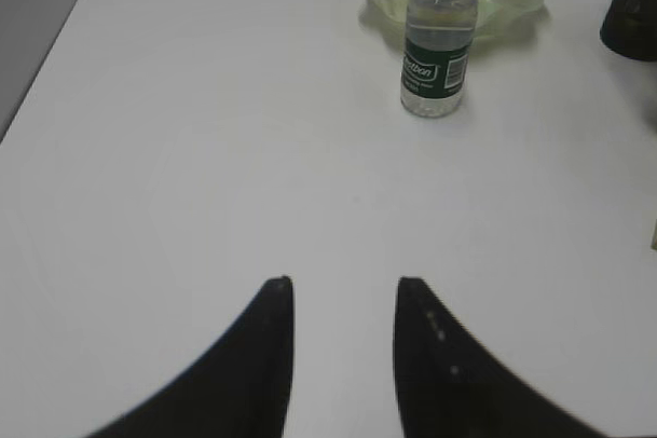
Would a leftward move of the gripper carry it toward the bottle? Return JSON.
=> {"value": false}
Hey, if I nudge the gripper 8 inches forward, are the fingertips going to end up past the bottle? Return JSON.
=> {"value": false}
